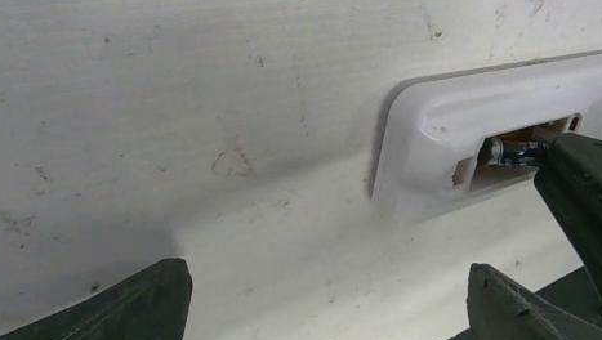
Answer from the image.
(1) Checking: how far is the surface at (409, 196) from my camera right now (cm)? Digits only.
Solution: 17
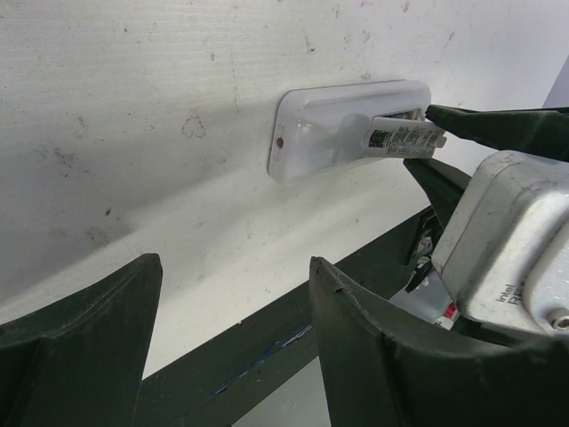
(2) Checking: how far is the surface at (240, 170) from my camera right now (cm)? Digits only.
Solution: 19
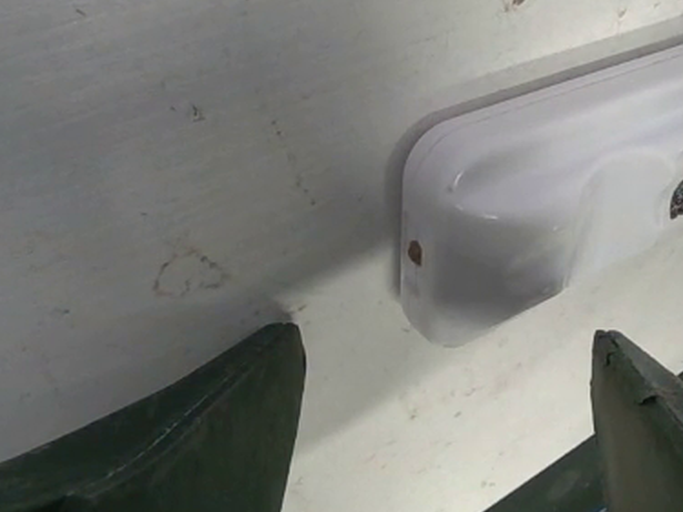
(3) Checking: how far is the surface at (403, 104) from my camera right now (cm)? Digits only.
Solution: 14
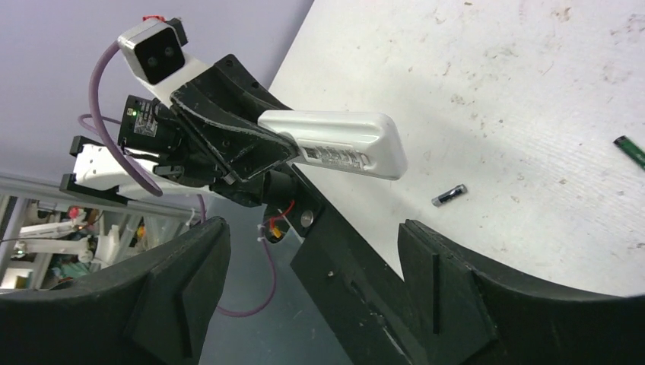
(4) Checking: how far is the surface at (216, 18) from my camera right now (cm)? Digits only.
Solution: 68
